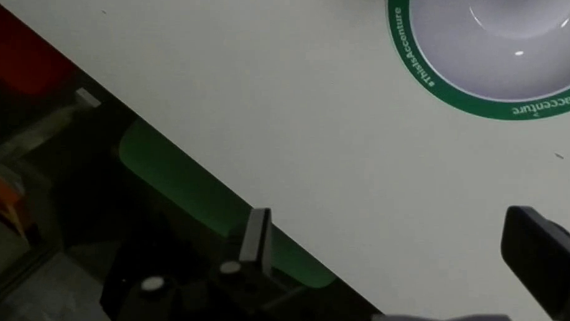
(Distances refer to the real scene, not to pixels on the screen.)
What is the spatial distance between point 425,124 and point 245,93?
0.226 meters

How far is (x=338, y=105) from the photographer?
460 mm

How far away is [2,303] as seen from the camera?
101.08 inches

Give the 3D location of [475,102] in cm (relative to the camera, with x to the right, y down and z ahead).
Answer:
(14.6, -4.4, 32.2)

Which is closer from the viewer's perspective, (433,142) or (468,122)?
(468,122)

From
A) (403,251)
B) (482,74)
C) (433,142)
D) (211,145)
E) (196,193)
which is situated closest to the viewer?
(482,74)

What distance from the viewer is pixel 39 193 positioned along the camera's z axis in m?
1.723

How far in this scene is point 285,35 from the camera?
0.442 metres

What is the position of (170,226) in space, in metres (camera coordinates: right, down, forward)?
(-0.534, 0.312, 2.009)

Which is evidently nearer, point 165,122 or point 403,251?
point 403,251

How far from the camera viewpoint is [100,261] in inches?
86.30

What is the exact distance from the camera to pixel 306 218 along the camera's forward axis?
2.076 feet

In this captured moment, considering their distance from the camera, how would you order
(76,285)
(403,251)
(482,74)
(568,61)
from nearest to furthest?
1. (568,61)
2. (482,74)
3. (403,251)
4. (76,285)

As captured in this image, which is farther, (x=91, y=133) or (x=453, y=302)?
(x=91, y=133)

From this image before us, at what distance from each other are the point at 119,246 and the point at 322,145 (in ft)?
6.439

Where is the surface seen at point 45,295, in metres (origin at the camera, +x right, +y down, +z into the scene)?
(-1.467, 0.830, 2.657)

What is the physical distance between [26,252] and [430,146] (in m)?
2.954

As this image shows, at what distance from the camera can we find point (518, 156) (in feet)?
1.244

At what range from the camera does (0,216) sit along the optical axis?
7.980 ft

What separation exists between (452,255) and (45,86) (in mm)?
788

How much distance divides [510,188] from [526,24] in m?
0.165

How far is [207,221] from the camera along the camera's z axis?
0.787 metres

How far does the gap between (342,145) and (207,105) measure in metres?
0.207
